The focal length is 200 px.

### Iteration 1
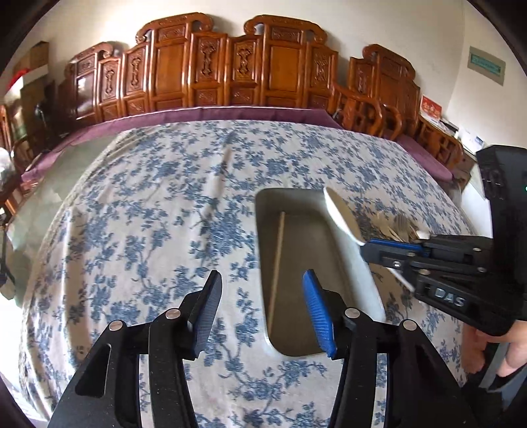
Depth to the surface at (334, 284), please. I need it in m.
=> 0.242
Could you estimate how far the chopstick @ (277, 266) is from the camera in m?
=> 0.252
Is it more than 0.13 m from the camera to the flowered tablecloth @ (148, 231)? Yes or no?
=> yes

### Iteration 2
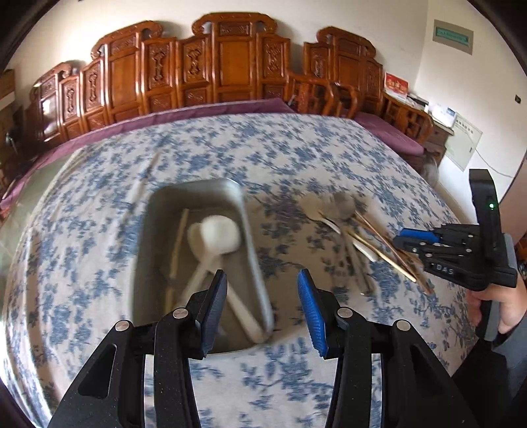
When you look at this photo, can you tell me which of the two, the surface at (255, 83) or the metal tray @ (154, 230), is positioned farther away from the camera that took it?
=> surface at (255, 83)

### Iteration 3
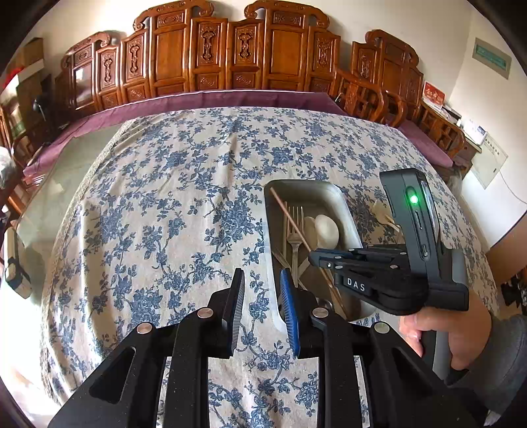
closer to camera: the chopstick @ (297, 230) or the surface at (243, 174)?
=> chopstick @ (297, 230)
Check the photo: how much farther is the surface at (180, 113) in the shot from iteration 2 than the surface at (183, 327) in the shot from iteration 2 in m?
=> 0.851
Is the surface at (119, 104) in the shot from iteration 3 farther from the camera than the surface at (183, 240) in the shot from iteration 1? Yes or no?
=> yes
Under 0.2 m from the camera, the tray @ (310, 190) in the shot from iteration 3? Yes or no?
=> no
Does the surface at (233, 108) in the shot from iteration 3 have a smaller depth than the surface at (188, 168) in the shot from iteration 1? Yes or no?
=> no
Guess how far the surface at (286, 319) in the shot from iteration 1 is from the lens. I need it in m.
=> 0.207
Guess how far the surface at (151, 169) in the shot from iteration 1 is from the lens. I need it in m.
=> 0.374
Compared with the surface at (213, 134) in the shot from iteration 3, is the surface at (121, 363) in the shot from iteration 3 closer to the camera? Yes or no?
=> yes
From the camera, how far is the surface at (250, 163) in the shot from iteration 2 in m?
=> 0.390
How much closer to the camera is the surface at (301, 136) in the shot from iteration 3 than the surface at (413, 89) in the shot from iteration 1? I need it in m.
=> 0.522
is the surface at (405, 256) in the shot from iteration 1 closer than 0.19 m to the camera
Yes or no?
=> yes
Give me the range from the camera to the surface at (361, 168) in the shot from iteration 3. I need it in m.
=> 0.432
